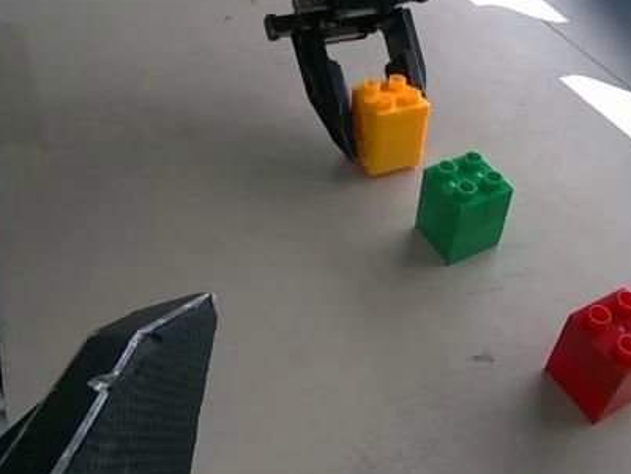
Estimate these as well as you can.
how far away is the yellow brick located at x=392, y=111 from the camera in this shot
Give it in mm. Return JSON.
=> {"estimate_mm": 297}
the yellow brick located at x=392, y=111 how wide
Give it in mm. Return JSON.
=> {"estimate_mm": 35}
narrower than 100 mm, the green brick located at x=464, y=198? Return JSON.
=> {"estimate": true}
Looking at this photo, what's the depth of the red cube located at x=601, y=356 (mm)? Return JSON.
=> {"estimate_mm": 219}
